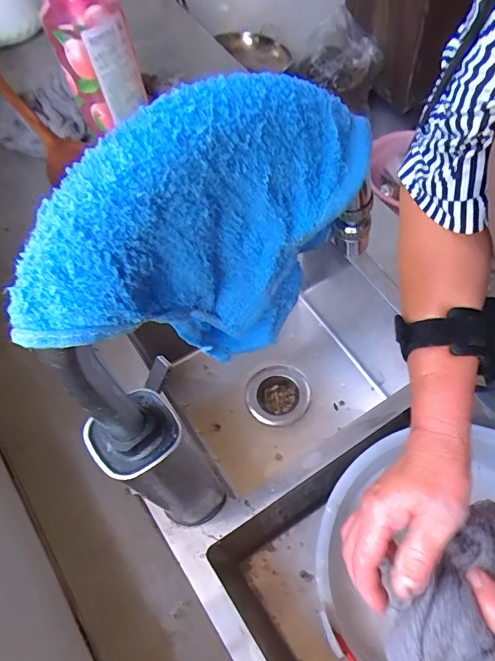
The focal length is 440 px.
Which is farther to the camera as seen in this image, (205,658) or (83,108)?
(83,108)

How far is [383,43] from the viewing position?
1.61 meters

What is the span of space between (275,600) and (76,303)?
1.824 ft

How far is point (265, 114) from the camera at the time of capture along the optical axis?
0.567 feet

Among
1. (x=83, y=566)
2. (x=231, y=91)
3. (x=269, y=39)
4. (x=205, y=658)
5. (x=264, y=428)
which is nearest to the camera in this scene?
(x=231, y=91)

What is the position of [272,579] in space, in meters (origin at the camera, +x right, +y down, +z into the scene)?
(0.037, 0.356, 0.575)

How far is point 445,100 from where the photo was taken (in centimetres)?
26.4

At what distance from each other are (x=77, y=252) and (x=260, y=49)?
1.75m

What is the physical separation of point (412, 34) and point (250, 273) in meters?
1.69

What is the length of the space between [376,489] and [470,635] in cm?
10.5

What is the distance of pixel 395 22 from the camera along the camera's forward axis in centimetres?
154.0

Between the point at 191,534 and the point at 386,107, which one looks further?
the point at 386,107

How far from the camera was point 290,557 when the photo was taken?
1.922ft

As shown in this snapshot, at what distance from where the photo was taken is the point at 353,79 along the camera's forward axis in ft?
5.43

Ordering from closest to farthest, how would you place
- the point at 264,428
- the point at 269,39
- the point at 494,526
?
the point at 494,526 < the point at 264,428 < the point at 269,39

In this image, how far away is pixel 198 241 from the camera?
0.644ft

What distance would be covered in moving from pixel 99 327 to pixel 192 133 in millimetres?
78

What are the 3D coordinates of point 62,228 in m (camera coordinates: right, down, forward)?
(-0.059, -0.031, 0.165)

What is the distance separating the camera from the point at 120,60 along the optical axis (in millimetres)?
679

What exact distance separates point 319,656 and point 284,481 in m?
0.27

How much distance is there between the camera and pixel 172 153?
0.16m

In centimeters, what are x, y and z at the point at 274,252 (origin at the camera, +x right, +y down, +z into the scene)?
(1.6, -3.5, 22.2)

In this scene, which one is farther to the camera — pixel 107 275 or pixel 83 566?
pixel 83 566
